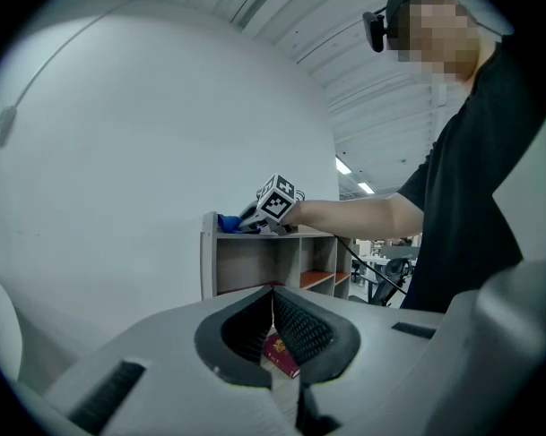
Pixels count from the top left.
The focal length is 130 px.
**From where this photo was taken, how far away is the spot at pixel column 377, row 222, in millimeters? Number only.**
272

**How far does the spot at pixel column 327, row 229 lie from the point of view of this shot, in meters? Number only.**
0.33

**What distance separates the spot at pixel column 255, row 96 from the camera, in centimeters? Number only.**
57

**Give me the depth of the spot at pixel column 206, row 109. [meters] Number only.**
0.42

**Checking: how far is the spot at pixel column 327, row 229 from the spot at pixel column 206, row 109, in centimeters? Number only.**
61

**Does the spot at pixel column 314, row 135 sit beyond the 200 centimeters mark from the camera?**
Nope.

